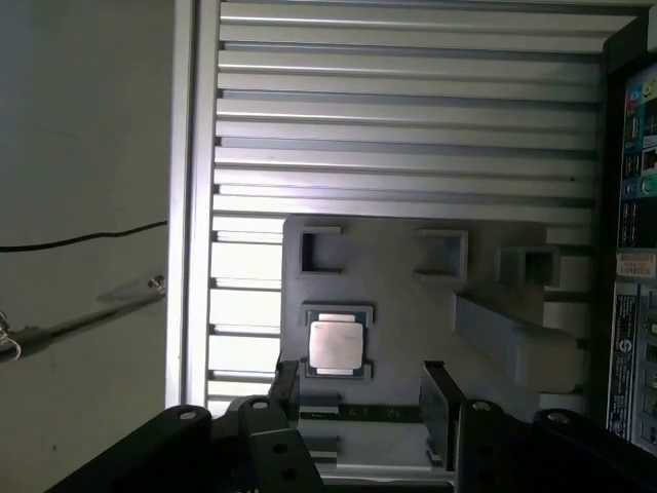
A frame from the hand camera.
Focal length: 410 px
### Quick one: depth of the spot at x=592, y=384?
330 mm or so.

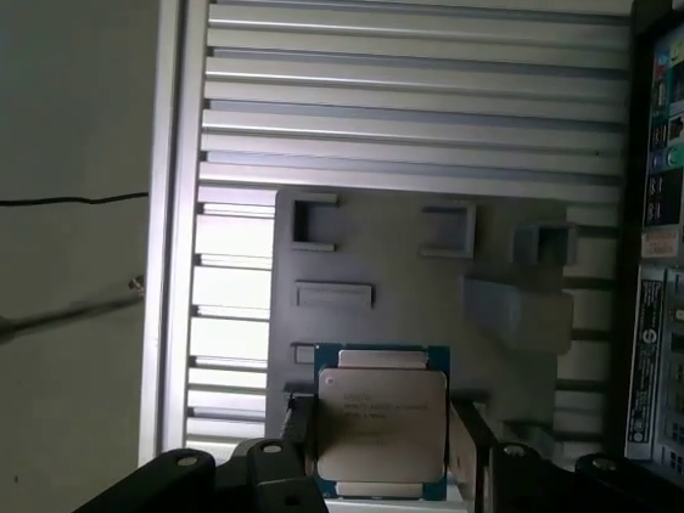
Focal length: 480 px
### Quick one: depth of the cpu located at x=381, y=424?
157 mm or so.

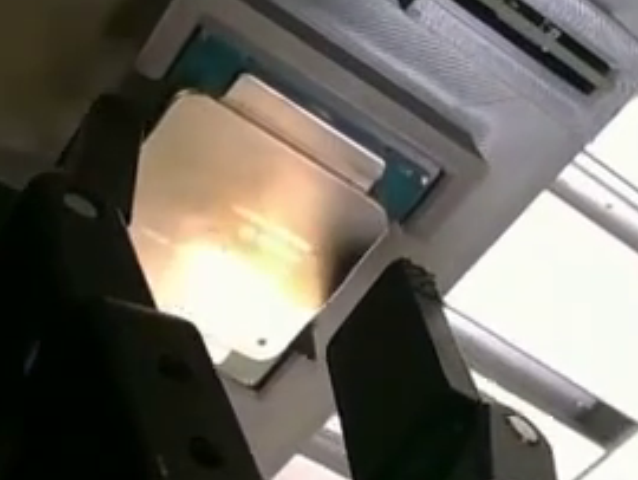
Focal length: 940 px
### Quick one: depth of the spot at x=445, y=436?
122 mm or so.

